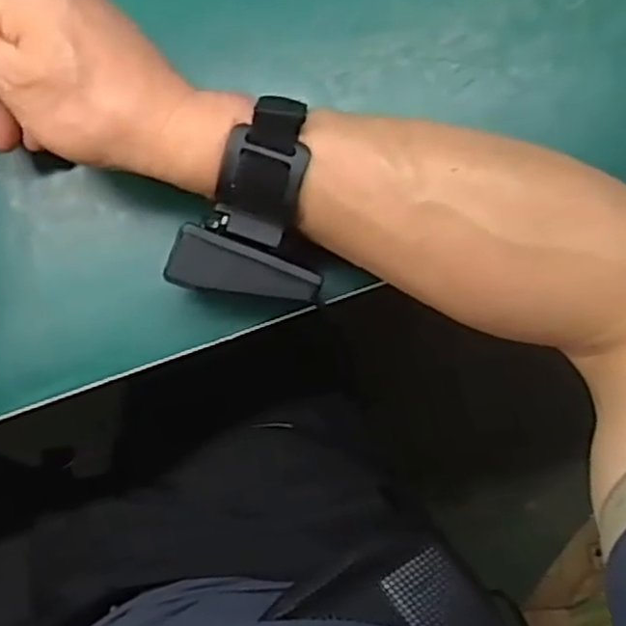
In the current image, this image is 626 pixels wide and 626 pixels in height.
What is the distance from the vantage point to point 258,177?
31.5cm

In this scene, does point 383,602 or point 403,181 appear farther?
point 383,602

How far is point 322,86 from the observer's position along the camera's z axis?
1.270ft

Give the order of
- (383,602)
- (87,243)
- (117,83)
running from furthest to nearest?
(383,602) → (87,243) → (117,83)

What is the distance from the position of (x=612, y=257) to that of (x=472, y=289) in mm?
59

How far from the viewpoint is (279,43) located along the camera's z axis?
15.38 inches

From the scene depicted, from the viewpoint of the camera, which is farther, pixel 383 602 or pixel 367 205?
pixel 383 602

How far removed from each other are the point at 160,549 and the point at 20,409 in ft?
0.61

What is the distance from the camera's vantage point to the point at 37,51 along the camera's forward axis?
30.7cm

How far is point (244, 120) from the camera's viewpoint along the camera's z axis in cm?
31.4

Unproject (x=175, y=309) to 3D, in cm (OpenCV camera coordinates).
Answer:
(-6.9, -0.2, 36.9)

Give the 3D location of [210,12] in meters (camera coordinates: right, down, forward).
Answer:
(-0.054, -0.160, 0.393)

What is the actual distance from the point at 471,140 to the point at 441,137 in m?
0.01

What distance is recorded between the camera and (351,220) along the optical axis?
12.60 inches

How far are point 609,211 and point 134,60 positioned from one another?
208 mm

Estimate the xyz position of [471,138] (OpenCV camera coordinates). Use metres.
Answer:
(0.068, -0.075, 0.321)

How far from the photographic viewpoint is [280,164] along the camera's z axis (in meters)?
0.31

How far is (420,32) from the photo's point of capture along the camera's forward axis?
15.15 inches

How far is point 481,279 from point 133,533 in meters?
0.33

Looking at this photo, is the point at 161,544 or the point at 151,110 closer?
the point at 151,110

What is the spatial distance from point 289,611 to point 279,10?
347 mm

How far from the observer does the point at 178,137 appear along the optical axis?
31.2 cm

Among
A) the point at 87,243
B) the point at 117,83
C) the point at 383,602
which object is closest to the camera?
the point at 117,83
